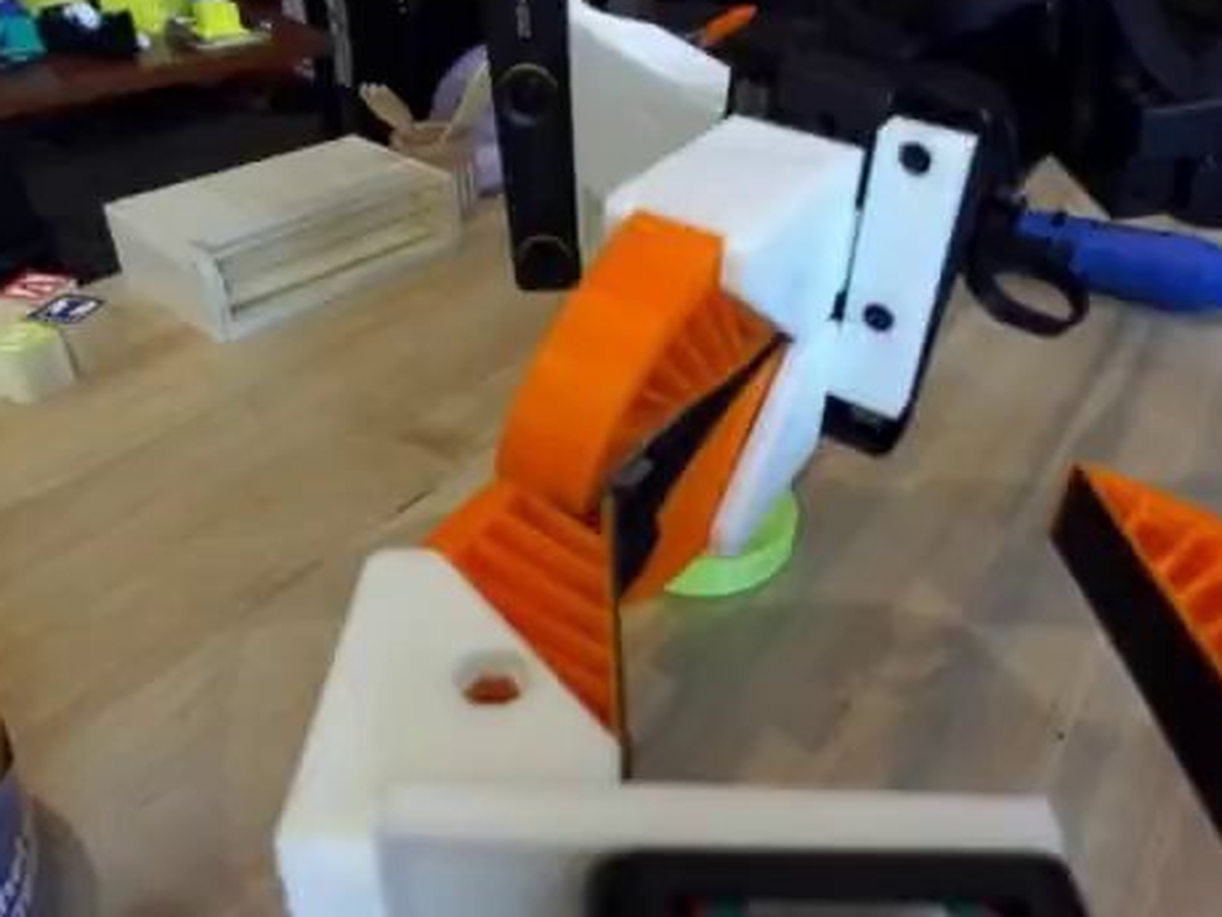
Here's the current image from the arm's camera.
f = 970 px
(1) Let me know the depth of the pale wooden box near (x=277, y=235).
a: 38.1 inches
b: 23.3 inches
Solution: b: 23.3 inches
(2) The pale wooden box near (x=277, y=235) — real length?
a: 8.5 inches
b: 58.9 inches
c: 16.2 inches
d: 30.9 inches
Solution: a: 8.5 inches
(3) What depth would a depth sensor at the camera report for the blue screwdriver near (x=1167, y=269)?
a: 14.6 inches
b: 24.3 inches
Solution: b: 24.3 inches
